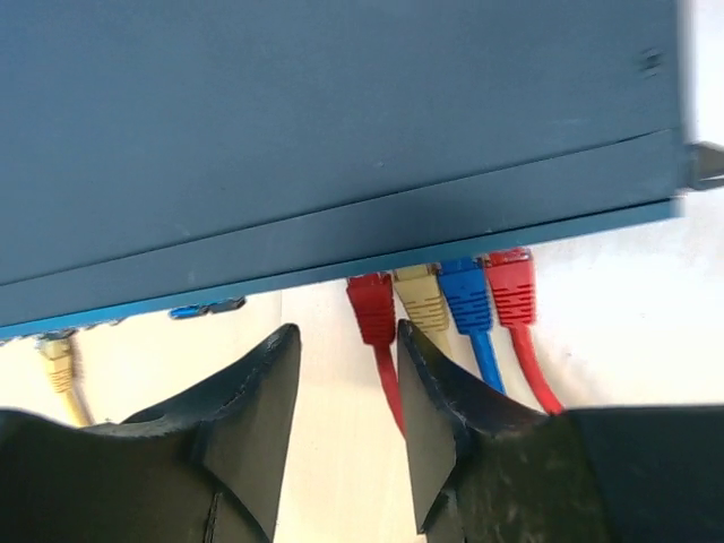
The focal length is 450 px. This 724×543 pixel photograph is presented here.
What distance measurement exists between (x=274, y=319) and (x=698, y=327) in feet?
0.519

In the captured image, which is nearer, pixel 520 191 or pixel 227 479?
pixel 227 479

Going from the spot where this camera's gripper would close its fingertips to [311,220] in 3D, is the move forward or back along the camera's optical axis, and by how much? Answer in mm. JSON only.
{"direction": "back", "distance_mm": 21}

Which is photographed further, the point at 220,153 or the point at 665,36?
the point at 220,153

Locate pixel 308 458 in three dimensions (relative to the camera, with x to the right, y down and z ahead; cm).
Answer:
(-2.7, 8.9, 21.6)

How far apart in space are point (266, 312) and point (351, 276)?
2.68 inches

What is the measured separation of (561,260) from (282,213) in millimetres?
97

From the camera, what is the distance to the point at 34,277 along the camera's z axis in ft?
0.515

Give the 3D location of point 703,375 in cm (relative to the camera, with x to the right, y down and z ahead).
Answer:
(12.1, 3.6, 15.8)

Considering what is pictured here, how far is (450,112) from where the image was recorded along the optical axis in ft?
0.357

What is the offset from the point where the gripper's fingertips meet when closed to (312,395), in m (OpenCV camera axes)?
(-0.018, 0.035, 0.052)

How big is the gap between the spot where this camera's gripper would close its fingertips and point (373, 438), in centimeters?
7.7

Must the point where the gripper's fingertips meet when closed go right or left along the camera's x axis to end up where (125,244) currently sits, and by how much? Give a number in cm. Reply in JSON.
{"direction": "left", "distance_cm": 7.3}

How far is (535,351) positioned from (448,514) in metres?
0.117

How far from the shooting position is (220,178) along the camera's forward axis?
12.9 cm

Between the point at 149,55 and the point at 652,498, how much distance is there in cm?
13.9

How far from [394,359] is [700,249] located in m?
0.109

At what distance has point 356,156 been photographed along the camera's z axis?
118 mm

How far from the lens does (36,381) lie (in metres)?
0.237

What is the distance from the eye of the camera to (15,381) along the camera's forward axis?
24.1 centimetres

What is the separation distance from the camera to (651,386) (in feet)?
0.536

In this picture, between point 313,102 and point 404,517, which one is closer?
point 313,102

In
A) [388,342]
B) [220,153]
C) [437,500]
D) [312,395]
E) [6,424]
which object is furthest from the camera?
[312,395]

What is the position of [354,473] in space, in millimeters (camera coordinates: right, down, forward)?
(-5, 95, 213)

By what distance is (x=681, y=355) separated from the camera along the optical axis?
0.157m

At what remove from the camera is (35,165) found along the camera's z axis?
139mm

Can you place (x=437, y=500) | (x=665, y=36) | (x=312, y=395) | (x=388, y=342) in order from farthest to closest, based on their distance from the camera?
(x=312, y=395)
(x=388, y=342)
(x=665, y=36)
(x=437, y=500)
